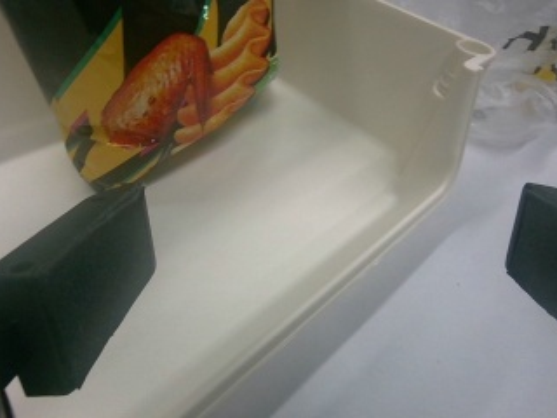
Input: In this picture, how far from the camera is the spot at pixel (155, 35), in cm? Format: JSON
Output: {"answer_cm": 14.8}
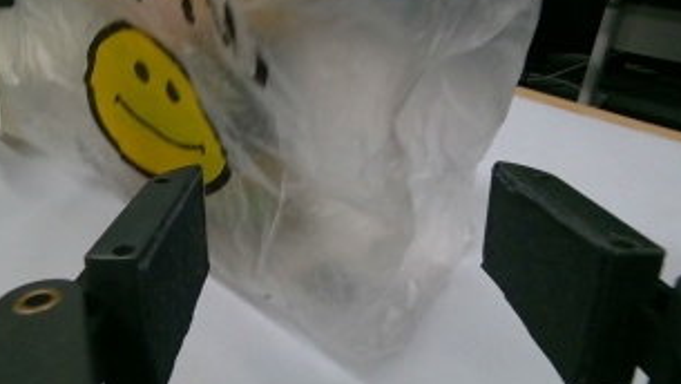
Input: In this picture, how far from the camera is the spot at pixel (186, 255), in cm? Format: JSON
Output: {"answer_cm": 8.7}
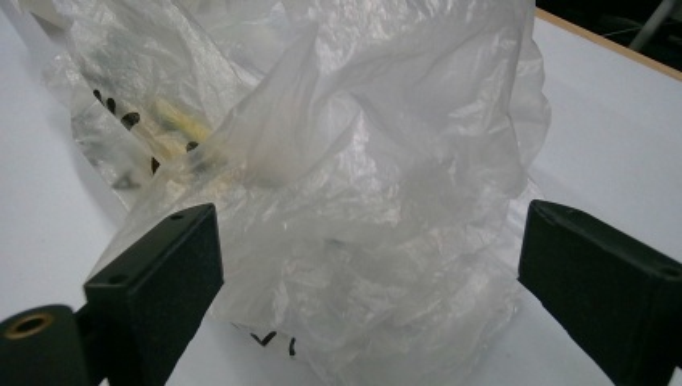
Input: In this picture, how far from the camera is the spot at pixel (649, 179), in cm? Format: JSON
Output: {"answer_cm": 21.9}
